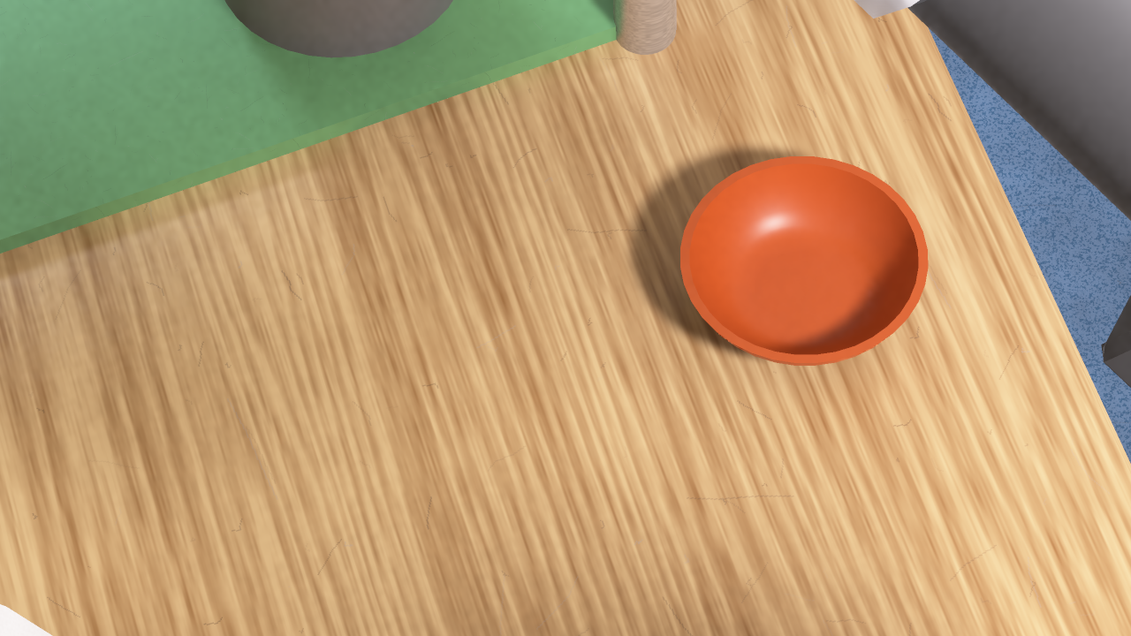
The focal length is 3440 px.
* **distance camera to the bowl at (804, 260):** 1098mm
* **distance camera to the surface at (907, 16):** 1154mm
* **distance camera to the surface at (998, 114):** 2233mm
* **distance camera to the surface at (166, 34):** 1150mm
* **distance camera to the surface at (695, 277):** 1077mm
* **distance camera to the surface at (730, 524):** 1052mm
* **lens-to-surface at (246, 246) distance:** 1112mm
